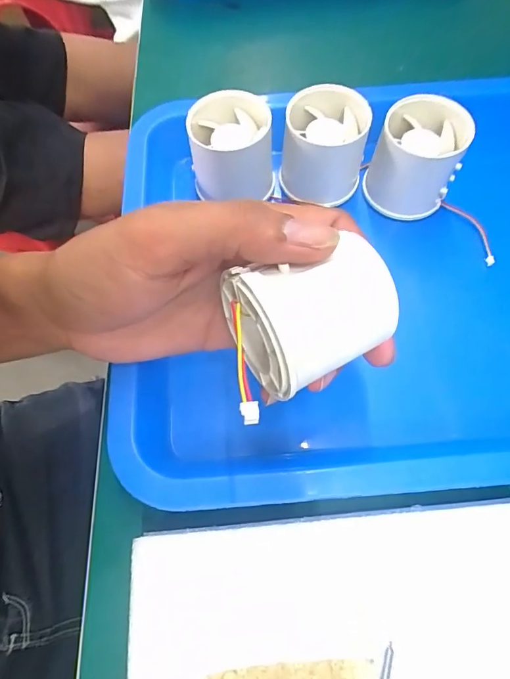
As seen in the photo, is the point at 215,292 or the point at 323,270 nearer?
the point at 323,270

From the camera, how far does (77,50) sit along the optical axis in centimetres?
73.8

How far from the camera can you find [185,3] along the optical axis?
0.398 m

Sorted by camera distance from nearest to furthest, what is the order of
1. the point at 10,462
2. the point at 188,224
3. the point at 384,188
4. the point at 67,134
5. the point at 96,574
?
the point at 188,224 → the point at 96,574 → the point at 384,188 → the point at 10,462 → the point at 67,134

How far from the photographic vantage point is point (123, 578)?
0.209 meters

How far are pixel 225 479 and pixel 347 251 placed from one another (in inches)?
4.50

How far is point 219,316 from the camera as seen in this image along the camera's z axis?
19.9cm

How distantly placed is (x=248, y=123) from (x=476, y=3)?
11.98 inches

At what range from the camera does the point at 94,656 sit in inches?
7.60

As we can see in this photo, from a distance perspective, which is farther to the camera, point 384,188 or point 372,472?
point 384,188

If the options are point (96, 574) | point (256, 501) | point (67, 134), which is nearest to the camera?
point (256, 501)

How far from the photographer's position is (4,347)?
0.230 meters

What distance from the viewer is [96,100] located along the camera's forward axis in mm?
771

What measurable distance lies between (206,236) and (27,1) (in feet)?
4.106

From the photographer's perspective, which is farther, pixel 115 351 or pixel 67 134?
pixel 67 134

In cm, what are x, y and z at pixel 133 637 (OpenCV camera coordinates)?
(-4.9, 12.1, 16.7)

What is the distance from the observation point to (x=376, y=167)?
278 millimetres

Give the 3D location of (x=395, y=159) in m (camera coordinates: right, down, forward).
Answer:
(0.086, -0.111, 0.254)

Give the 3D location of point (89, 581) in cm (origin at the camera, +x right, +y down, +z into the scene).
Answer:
(-8.3, 12.1, 20.7)

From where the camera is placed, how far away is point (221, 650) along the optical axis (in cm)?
16.5

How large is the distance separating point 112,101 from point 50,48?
119mm

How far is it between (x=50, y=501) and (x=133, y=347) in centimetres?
26.5

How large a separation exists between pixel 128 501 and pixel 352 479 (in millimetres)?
117
